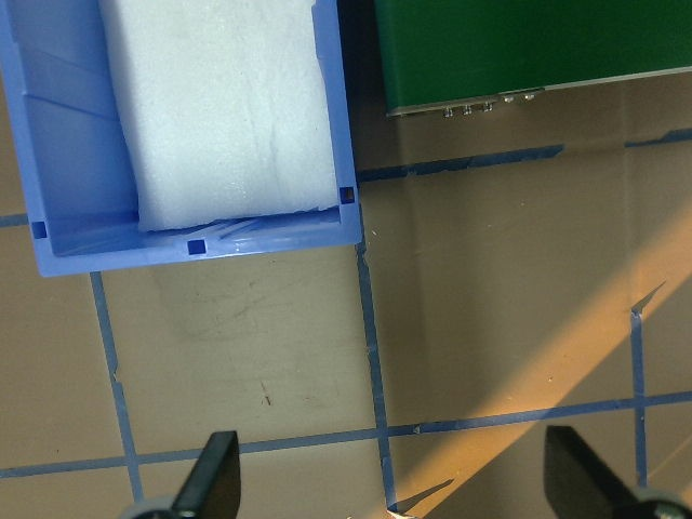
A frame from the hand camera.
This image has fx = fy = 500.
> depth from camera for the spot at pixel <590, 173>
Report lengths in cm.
Roughly 42.8 cm.
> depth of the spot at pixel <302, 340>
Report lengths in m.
0.450 m or so.
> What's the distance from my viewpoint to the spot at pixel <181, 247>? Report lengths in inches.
Its depth is about 11.6 in.
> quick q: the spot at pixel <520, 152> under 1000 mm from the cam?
Yes
